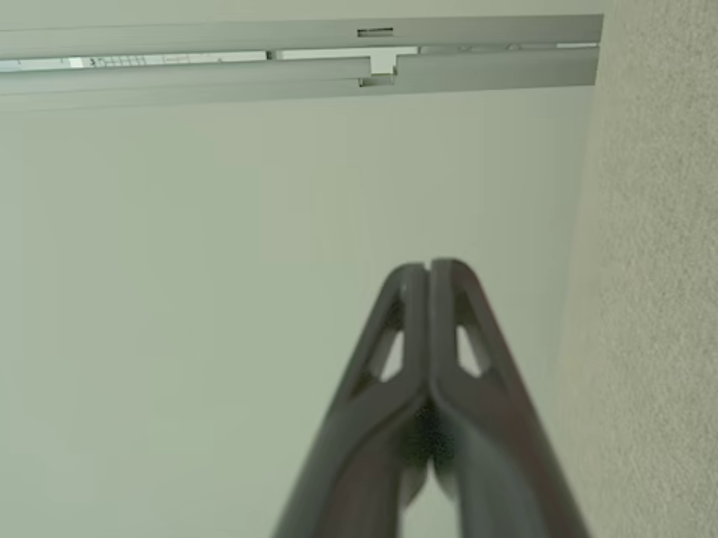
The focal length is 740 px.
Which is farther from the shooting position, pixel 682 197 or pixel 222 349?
pixel 222 349

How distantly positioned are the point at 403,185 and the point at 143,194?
0.830 ft

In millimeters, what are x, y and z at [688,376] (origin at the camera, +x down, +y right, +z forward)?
(42, 126, 277)

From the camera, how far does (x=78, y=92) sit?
66.4 centimetres

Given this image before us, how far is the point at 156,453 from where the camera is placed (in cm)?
92.9

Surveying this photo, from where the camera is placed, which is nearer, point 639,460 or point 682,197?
point 682,197

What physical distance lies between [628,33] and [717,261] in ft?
0.39

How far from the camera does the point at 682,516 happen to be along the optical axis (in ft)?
0.97

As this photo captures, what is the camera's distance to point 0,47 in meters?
0.64

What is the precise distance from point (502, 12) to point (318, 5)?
0.527ft

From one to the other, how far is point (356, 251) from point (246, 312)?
141mm

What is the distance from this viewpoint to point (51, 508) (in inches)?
38.95

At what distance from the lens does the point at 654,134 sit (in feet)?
0.95

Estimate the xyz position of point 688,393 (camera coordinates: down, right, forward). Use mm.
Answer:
(48, 127, 278)

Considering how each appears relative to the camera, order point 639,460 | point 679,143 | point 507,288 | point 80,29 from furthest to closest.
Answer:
point 507,288 → point 80,29 → point 639,460 → point 679,143

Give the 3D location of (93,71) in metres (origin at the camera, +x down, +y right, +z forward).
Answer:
(-0.174, -0.232, 0.654)

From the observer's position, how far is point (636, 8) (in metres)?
0.30

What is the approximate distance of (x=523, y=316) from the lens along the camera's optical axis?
0.82 meters

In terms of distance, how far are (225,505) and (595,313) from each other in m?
0.73

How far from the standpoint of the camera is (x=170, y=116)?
2.230ft

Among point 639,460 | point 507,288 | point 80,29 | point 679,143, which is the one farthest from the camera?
point 507,288

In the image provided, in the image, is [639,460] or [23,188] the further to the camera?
[23,188]

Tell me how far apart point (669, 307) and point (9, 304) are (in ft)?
2.33
